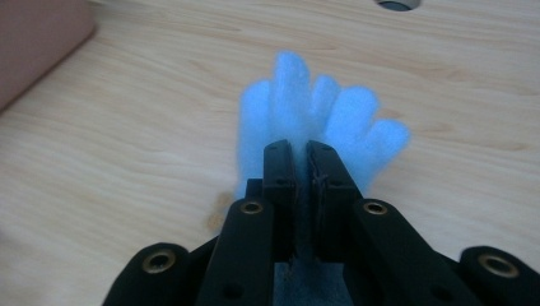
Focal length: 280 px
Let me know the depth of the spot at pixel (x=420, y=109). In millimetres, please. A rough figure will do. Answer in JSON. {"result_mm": 215}
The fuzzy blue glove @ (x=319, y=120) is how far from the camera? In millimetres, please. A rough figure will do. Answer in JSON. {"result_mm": 141}
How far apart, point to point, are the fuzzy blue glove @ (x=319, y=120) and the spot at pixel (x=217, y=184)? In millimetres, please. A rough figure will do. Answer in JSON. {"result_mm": 87}
